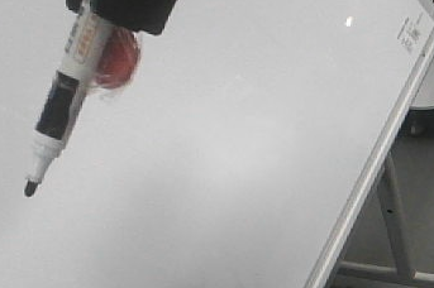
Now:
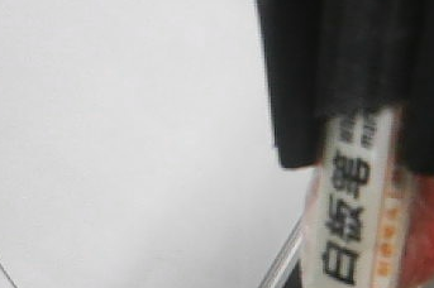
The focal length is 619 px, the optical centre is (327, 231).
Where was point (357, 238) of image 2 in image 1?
moved
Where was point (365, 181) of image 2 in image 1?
moved
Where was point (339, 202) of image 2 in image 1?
moved
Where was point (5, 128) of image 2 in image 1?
[45, 237]
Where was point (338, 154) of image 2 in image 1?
moved
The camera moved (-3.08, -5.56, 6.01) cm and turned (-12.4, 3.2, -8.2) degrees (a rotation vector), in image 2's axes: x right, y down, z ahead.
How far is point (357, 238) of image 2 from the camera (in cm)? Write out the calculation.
In image 1: it moved, so can't triangulate
Depth: about 9.5 cm
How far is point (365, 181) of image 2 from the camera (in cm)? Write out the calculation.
In image 1: it moved, so can't triangulate
Depth: about 9.0 cm
